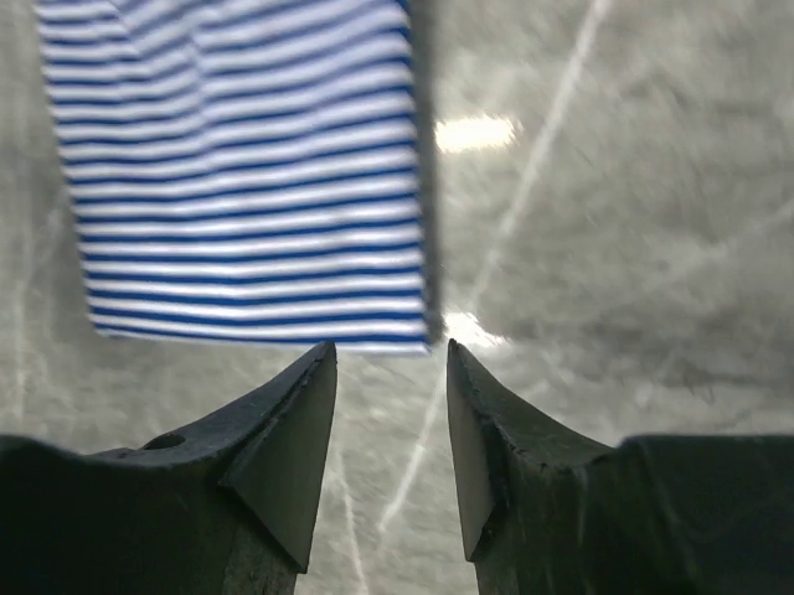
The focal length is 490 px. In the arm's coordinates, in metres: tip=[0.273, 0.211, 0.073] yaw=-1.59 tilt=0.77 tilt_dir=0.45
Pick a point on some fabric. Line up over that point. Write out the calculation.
Fabric: pixel (236, 133)
Going straight down, the gripper lands at: (456, 310)
Offset right in the image ≈ -0.094 m
Offset up in the image ≈ 0.074 m
Image right, in the arm's axes = (cos(yaw), sin(yaw)) = (cos(-1.59), sin(-1.59)) = (-0.019, -1.000)
Image up, in the arm's axes = (-sin(yaw), cos(yaw)) = (1.000, -0.019)
Move = offset right × image right + offset up × image up = -0.094 × (-0.019, -1.000) + 0.074 × (1.000, -0.019) = (0.076, 0.093) m
Target = tip + move = (0.273, 0.211) + (0.076, 0.093) = (0.349, 0.304) m
Distance to move = √(0.076² + 0.093²) = 0.120 m
Already lined up (within 0.02 m)? 0.120 ≥ 0.02, so no
